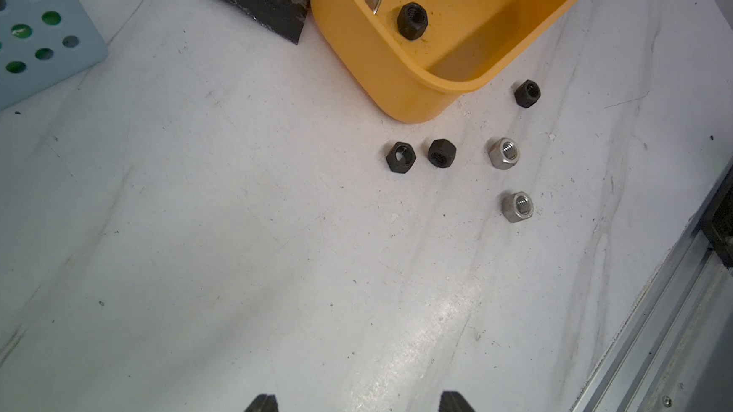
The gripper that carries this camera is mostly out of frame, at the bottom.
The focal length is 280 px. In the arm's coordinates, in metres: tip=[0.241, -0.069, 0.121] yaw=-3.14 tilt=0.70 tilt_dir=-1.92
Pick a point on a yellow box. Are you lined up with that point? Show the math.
Yellow box: pixel (484, 26)
Going straight down, the gripper lands at: (304, 348)
Offset right in the image ≈ 0.168 m
Offset up in the image ≈ 0.282 m
Image right, in the arm's axes = (cos(yaw), sin(yaw)) = (cos(-3.14), sin(-3.14)) = (-1.000, -0.002)
Image up, in the arm's axes = (-sin(yaw), cos(yaw)) = (0.002, -1.000)
Move = offset right × image right + offset up × image up = 0.168 × (-1.000, -0.002) + 0.282 × (0.002, -1.000) = (-0.167, -0.282) m
Goal = tip + move = (0.241, -0.069) + (-0.167, -0.282) = (0.074, -0.351) m
Distance to move = √((-0.167)² + (-0.282)²) = 0.328 m
Lined up (within 0.02 m)? 0.328 ≥ 0.02, so no
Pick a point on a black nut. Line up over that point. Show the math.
Black nut: pixel (411, 20)
Going straight down, the gripper lands at: (304, 348)
Offset right in the image ≈ 0.080 m
Offset up in the image ≈ 0.249 m
Image right, in the arm's axes = (cos(yaw), sin(yaw)) = (cos(-3.14), sin(-3.14)) = (-1.000, -0.002)
Image up, in the arm's axes = (-sin(yaw), cos(yaw)) = (0.002, -1.000)
Move = offset right × image right + offset up × image up = 0.080 × (-1.000, -0.002) + 0.249 × (0.002, -1.000) = (-0.080, -0.249) m
Goal = tip + move = (0.241, -0.069) + (-0.080, -0.249) = (0.161, -0.318) m
Distance to move = √((-0.080)² + (-0.249)²) = 0.262 m
Lined up already (within 0.02 m)? 0.262 ≥ 0.02, so no
